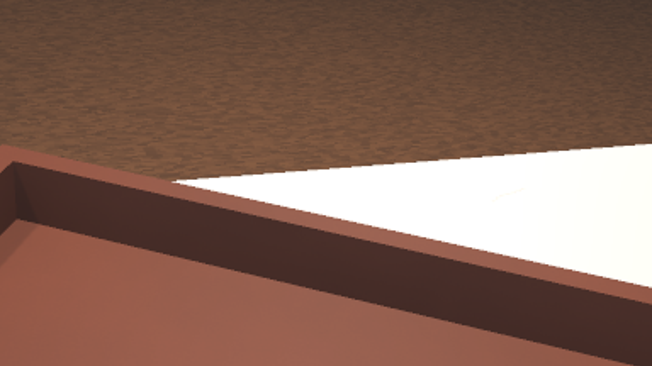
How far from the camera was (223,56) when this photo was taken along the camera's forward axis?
8.741ft

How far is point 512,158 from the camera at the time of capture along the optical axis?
1.018 ft

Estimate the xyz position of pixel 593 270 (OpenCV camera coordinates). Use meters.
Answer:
(0.083, 0.027, 0.250)

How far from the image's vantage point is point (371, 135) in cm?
229.8

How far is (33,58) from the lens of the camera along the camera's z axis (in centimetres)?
241.3

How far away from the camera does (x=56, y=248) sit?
208 millimetres

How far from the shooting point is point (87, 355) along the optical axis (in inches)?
6.93

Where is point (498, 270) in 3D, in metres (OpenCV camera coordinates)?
(0.044, 0.022, 0.200)

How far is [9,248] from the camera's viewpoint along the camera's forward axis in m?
0.20

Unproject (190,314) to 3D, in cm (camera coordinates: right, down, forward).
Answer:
(-3.5, 3.4, 19.5)

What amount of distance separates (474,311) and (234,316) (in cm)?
6.4

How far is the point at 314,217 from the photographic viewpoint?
8.15 inches

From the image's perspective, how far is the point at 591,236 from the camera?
0.27m
